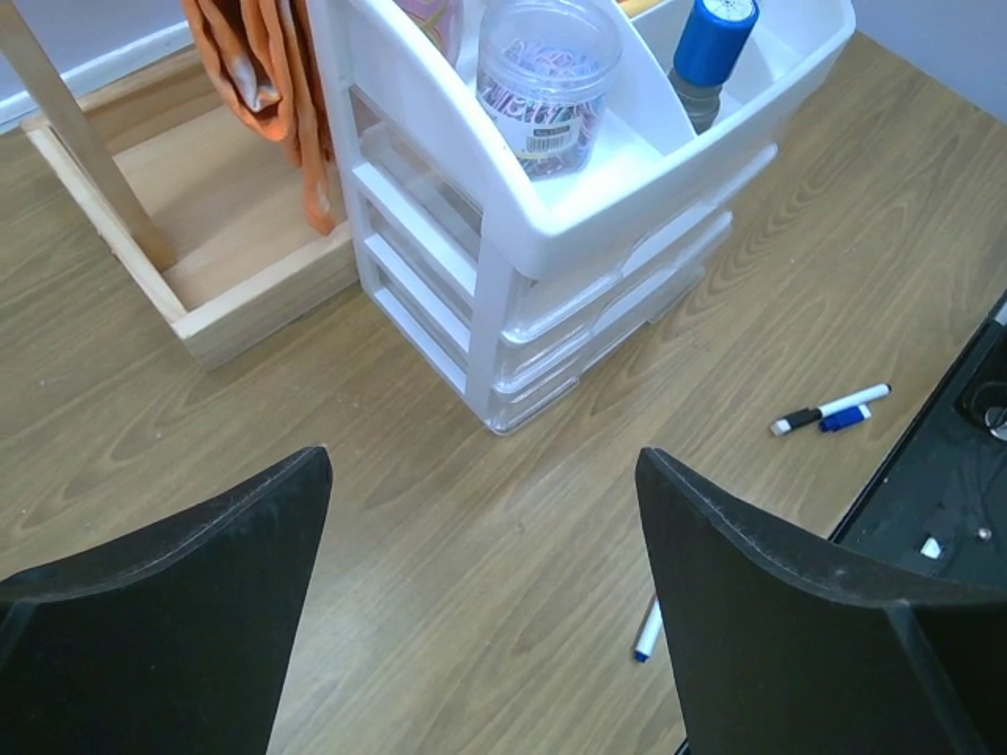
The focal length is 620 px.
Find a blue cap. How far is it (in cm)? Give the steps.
Location: (711, 43)
Edges: (684, 27), (742, 49)
Apparent size = √((742 − 684)² + (49 − 27)²) = 62 px
Actual size ≈ 2.6 cm
Distance = focal length × actual size ÷ apparent size = 620 × 2.6 ÷ 62 = 26.0 cm
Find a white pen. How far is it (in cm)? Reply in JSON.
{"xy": [803, 417], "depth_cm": 46.8}
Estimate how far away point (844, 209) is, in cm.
57.5
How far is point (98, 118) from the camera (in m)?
0.482
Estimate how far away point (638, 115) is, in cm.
29.6
